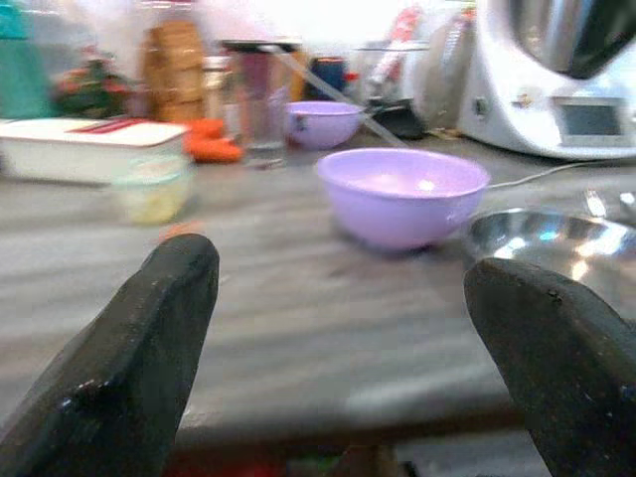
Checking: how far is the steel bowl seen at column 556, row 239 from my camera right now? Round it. 14 inches
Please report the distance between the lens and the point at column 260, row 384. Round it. 9 inches
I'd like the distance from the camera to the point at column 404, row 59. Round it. 30 inches
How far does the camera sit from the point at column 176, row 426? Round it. 3 inches
